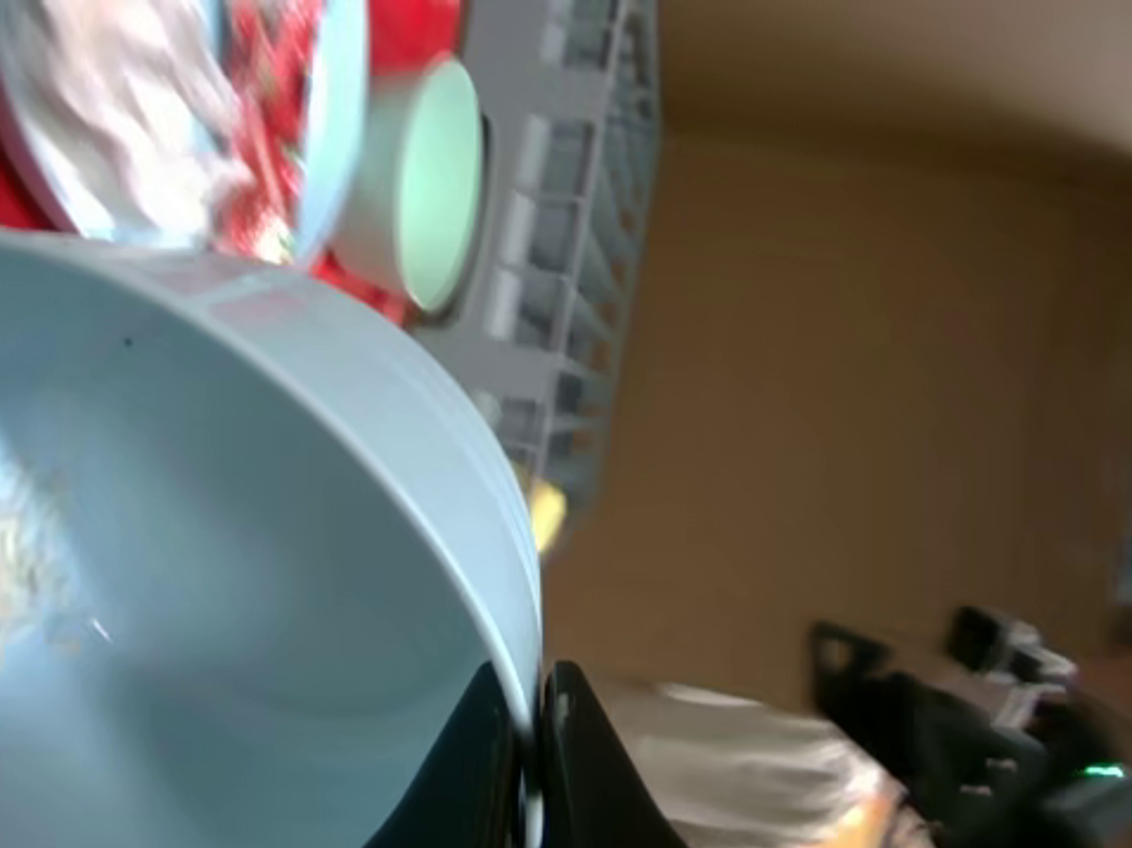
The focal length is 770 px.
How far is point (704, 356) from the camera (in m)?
1.034
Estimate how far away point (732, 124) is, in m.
0.979
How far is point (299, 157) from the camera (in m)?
0.302
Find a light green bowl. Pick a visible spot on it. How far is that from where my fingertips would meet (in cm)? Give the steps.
Where the fingertips would meet: at (528, 701), depth ≈ 9.5 cm
Light green bowl: at (436, 152), depth ≈ 42.3 cm
Forward = object depth − fingertip depth = 42.3 − 9.5 = 32.8 cm
Right of the fingertips ≈ -5.4 cm
Down from the fingertips ≈ -18.6 cm
Distance = √(forward² + right² + down²) = √(32.8² + (-5.4)² + (-18.6)²) = 38.1 cm
